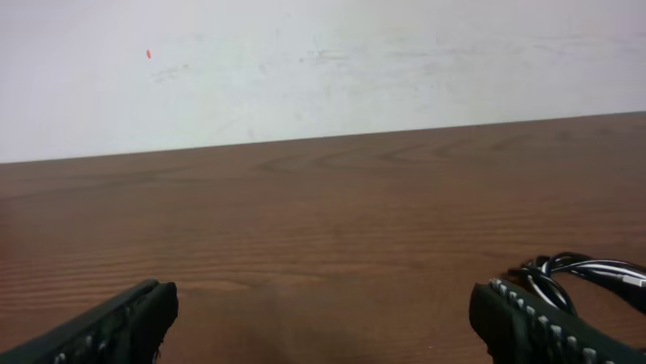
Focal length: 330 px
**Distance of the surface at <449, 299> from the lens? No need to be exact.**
297 millimetres

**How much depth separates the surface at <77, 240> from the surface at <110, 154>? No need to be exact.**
201 millimetres

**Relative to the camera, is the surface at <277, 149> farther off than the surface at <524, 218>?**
Yes

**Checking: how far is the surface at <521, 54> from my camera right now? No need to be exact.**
583 millimetres

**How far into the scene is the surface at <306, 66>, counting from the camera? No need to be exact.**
553 millimetres

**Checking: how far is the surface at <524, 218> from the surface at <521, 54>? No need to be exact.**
352 millimetres

